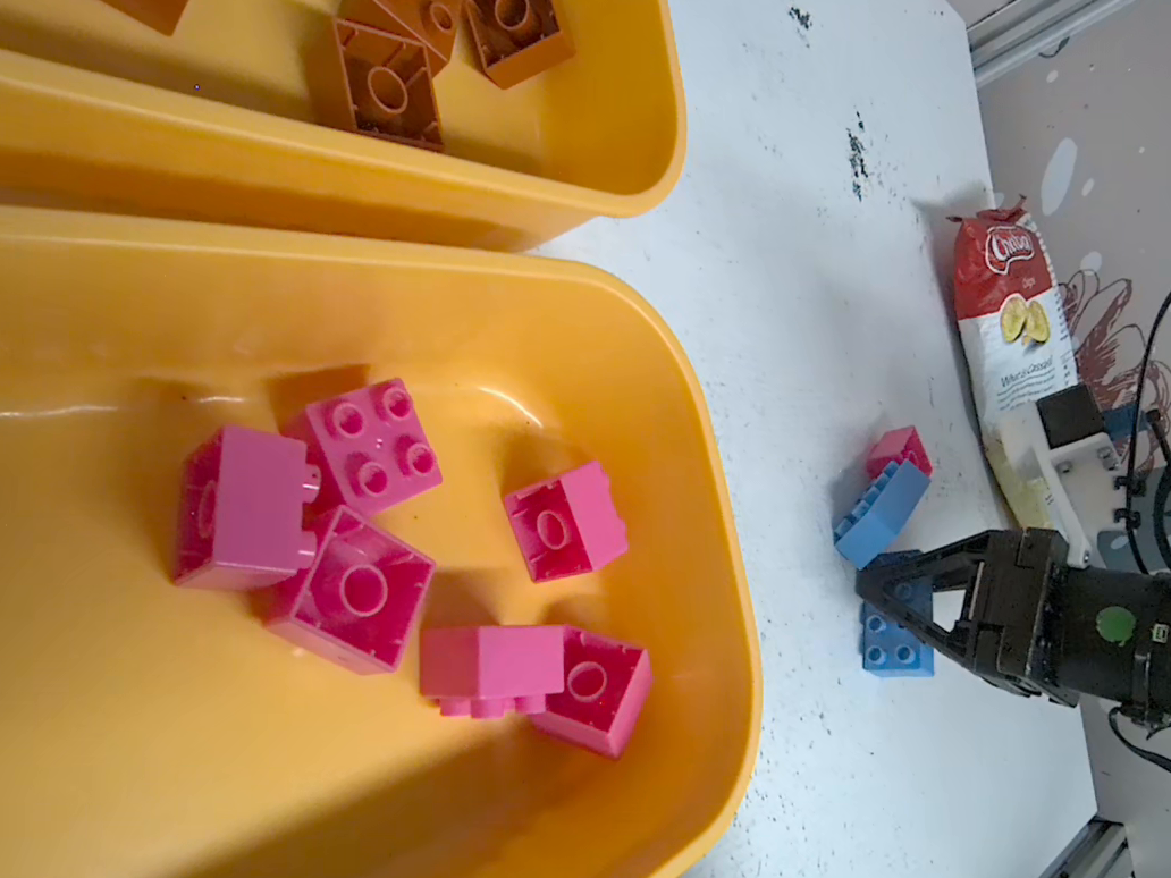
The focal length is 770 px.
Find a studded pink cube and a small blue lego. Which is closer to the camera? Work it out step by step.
Studded pink cube: pixel (564, 518), depth ≈ 25.4 cm
Small blue lego: pixel (890, 499), depth ≈ 42.8 cm
Compare the depths: 25.4 < 42.8
Closer: studded pink cube
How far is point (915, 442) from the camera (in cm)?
46.3
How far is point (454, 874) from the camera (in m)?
0.220
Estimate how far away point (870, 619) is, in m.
0.433
